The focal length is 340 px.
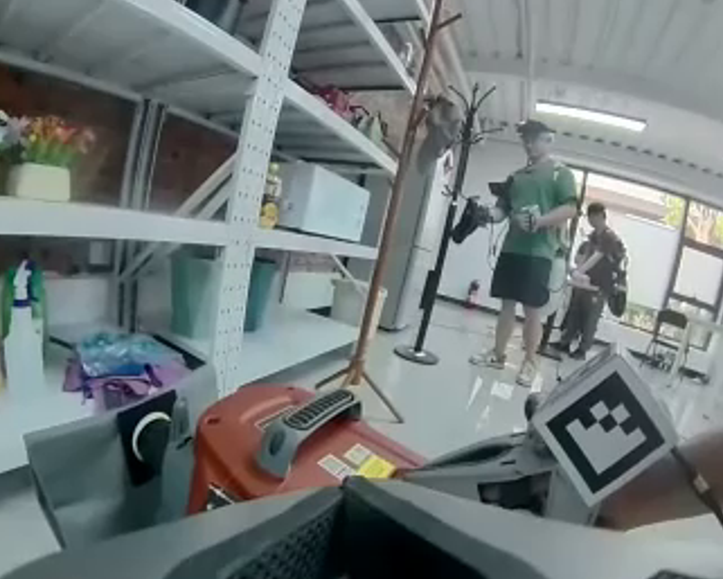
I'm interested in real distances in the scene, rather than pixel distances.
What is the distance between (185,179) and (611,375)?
155.8cm

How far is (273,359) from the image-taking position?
1.155 metres

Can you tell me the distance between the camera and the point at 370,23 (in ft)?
3.653

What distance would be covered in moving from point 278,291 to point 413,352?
0.924 m

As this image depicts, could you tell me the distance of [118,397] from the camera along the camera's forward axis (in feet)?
2.086

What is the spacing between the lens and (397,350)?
214.9 cm

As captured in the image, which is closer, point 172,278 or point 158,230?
point 158,230

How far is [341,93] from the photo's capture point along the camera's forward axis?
130.2cm

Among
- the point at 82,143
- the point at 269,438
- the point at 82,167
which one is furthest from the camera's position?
the point at 82,167

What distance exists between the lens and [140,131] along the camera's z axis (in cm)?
103.1

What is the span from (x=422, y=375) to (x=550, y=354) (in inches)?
78.69

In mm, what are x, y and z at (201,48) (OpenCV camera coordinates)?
(-332, -527, 616)

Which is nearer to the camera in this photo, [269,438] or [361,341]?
[269,438]

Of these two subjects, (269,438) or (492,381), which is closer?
(269,438)

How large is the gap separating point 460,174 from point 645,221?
448.6 centimetres

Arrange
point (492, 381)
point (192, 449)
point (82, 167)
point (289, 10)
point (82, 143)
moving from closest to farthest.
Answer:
1. point (192, 449)
2. point (82, 143)
3. point (289, 10)
4. point (82, 167)
5. point (492, 381)

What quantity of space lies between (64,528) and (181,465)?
16.9 cm

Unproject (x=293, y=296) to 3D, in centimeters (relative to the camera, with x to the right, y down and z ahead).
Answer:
(-43.6, 4.1, 217.1)

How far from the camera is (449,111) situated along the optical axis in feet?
3.475

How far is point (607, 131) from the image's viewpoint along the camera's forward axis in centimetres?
414.4

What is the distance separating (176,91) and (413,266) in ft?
6.281

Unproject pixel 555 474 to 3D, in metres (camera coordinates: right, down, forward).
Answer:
(0.119, 0.109, 0.173)

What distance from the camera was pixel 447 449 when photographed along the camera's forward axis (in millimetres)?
1125
